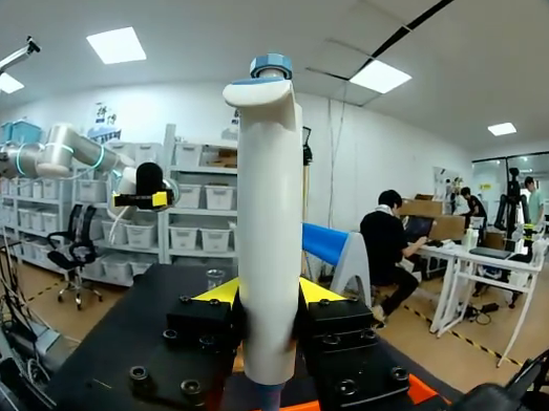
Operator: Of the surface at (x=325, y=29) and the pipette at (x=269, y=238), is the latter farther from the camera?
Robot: No.
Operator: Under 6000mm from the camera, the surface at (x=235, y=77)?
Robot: Yes.
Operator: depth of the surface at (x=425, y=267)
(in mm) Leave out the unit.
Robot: 2596
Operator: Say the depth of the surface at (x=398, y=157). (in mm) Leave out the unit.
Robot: 3266
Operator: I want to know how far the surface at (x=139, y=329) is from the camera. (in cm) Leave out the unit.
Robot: 40
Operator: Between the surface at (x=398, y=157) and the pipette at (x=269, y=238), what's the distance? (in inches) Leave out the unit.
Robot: 154
